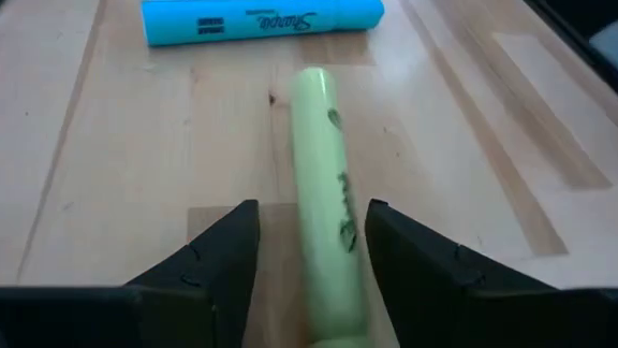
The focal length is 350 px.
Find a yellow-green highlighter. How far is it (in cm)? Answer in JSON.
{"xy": [338, 319], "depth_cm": 8.9}
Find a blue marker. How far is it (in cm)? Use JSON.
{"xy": [202, 19], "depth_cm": 14.8}
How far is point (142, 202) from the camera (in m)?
0.109
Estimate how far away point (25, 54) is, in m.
0.137
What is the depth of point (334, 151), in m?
0.112
